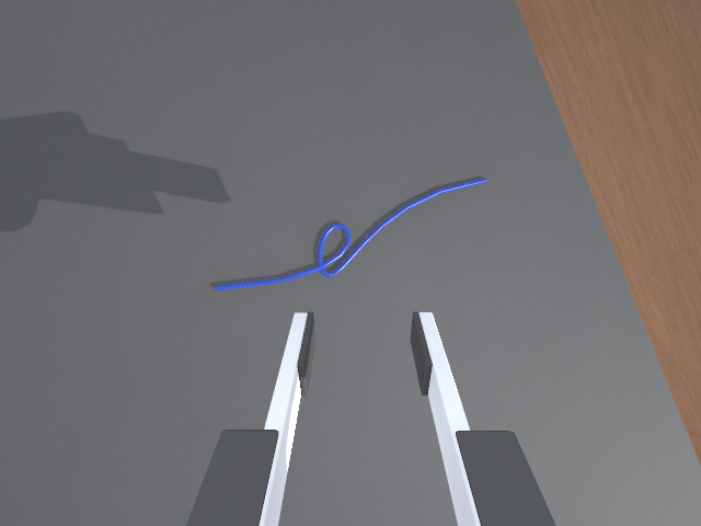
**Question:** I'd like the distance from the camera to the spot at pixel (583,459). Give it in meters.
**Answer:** The distance from the camera to the spot at pixel (583,459) is 0.284 meters.

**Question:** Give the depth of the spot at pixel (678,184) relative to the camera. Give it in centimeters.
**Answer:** The distance between the lens and the spot at pixel (678,184) is 131.4 centimeters.

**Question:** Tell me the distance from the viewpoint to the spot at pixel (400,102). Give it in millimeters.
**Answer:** Seen from the camera, the spot at pixel (400,102) lies at a depth of 245 millimeters.

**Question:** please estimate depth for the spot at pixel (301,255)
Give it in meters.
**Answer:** From where the picture was taken, the spot at pixel (301,255) is about 0.234 meters away.

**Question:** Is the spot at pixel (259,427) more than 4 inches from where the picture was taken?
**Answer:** yes

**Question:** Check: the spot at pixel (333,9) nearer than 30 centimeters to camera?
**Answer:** yes

